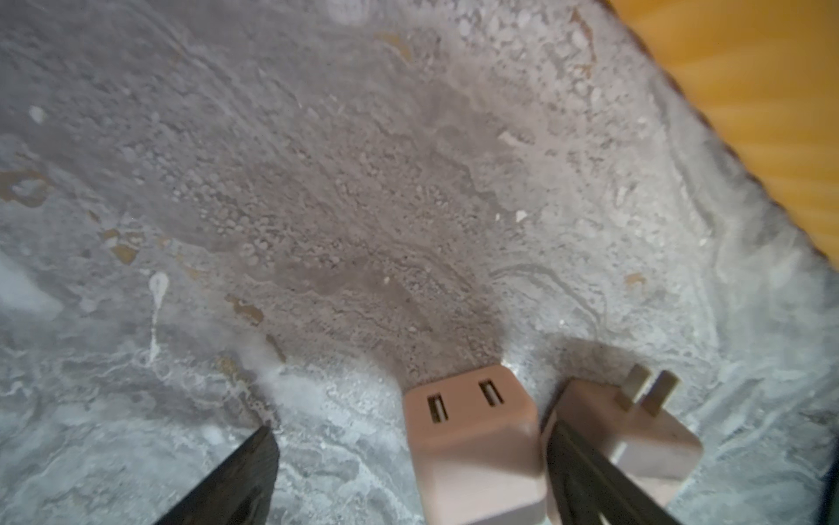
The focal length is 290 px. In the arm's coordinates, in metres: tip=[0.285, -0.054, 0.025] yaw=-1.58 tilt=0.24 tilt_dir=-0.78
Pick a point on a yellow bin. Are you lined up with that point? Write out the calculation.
Yellow bin: pixel (750, 55)
Going straight down, the gripper lands at: (413, 432)
Gap right in the image ≈ 0.065 m
Gap up in the image ≈ 0.097 m
Image right, in the arm's axes = (cos(yaw), sin(yaw)) = (cos(-1.58), sin(-1.58)) = (-0.009, -1.000)
Image up, in the arm's axes = (-sin(yaw), cos(yaw)) = (1.000, -0.009)
Move = gap right × image right + gap up × image up = 0.065 × (-0.009, -1.000) + 0.097 × (1.000, -0.009) = (0.096, -0.066) m
New position = tip + move = (0.285, -0.054) + (0.096, -0.066) = (0.381, -0.120) m
Distance to move = √(0.096² + (-0.066)²) = 0.116 m
Lined up (within 0.02 m)? 0.116 ≥ 0.02, so no
